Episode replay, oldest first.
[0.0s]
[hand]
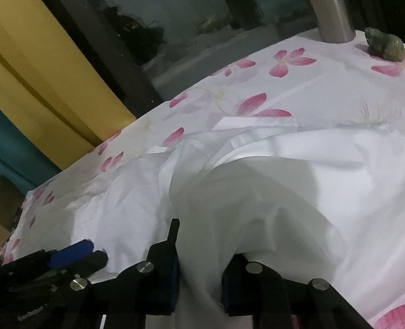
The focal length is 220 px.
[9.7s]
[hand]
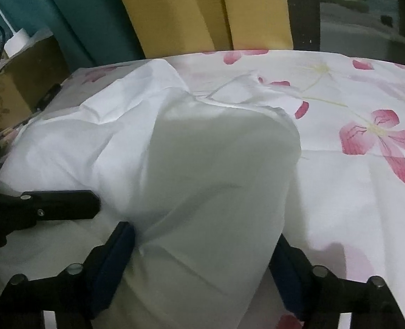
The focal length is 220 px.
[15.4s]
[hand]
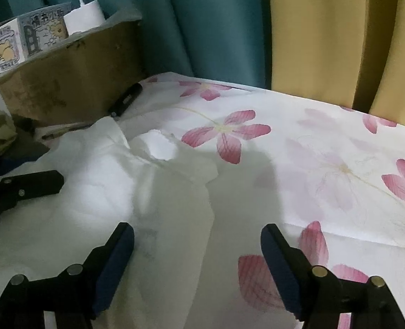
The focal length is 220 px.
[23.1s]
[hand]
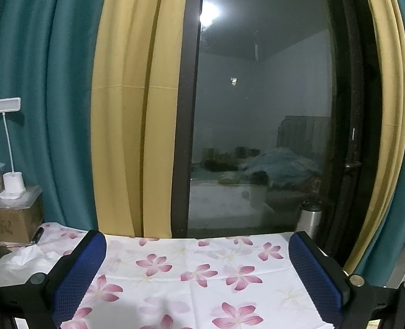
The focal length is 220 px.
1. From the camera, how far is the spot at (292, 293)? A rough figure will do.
44 centimetres
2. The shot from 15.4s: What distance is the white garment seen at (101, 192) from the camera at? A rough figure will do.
14 centimetres
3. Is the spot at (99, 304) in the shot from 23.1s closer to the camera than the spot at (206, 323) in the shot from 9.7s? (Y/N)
N
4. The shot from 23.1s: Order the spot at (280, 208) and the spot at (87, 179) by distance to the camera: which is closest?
The spot at (87, 179)
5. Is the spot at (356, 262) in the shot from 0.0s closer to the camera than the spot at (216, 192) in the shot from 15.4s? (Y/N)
Y
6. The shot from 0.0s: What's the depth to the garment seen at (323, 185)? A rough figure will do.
12 centimetres
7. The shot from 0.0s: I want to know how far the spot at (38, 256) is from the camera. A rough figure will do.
18 centimetres
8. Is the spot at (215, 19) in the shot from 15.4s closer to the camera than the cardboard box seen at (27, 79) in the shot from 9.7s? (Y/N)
Y
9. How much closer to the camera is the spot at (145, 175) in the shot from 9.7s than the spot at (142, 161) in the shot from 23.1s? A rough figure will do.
48 centimetres
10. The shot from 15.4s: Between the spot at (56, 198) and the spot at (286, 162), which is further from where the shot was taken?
The spot at (286, 162)
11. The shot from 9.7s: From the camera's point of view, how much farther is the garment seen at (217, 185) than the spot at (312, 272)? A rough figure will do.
6 centimetres
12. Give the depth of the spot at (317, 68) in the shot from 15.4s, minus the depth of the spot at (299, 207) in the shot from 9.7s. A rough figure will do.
12 centimetres
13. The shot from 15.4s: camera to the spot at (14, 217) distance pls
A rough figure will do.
12 centimetres
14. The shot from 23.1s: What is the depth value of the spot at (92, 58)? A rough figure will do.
56 centimetres
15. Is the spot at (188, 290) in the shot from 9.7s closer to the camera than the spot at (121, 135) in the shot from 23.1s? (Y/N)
Y
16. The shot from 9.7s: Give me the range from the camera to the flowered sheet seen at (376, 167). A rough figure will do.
13 centimetres
